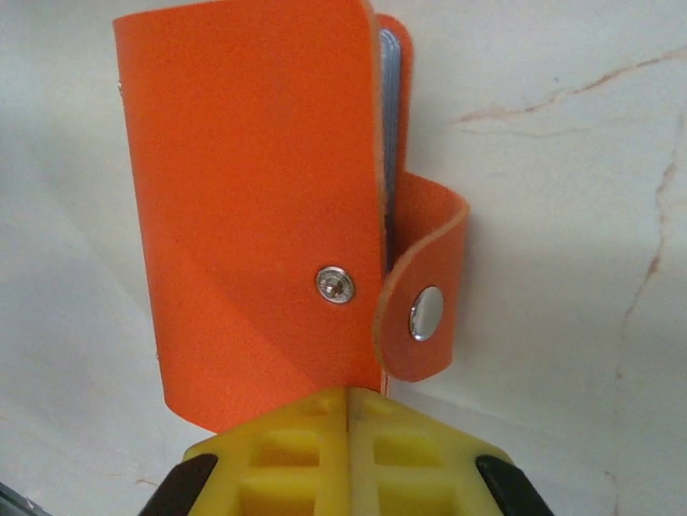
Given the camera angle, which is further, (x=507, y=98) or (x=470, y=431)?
(x=470, y=431)

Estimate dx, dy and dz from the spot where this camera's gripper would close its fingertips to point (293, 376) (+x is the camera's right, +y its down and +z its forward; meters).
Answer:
(-0.012, -0.007, 0.002)

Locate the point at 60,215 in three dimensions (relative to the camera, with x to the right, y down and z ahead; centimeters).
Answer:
(-9.8, -1.5, 14.6)

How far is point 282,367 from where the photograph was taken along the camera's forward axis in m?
0.10

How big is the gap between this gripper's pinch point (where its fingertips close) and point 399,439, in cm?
2.4

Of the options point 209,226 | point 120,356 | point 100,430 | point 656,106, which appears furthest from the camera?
point 100,430

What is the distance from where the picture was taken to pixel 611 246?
78 millimetres

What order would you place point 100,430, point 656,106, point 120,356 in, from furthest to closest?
1. point 100,430
2. point 120,356
3. point 656,106

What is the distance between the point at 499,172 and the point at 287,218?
42 mm

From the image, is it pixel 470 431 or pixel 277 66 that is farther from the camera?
pixel 470 431

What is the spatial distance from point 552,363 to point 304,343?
5.3 cm

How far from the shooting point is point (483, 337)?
9.3cm

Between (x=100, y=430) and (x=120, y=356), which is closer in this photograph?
(x=120, y=356)

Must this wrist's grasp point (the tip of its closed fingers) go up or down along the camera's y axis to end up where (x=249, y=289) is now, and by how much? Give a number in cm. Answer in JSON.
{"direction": "up", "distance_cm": 2.7}

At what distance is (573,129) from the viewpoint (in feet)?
0.24

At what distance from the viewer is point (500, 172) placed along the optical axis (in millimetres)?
82

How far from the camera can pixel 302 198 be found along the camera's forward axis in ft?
0.26

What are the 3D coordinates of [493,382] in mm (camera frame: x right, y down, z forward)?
(35, 28, 96)

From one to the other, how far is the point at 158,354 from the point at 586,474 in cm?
11.3

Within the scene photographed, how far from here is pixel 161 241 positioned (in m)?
0.10

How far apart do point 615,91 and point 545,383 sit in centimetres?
5.9

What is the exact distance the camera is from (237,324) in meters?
0.10

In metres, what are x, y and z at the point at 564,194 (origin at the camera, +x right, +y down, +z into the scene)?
(0.042, -0.012, 0.078)

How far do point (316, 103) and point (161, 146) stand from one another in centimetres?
3.9

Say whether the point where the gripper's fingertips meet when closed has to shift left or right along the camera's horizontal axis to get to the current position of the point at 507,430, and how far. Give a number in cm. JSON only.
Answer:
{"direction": "right", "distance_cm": 3.7}

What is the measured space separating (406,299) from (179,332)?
66 mm

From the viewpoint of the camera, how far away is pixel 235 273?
92 millimetres
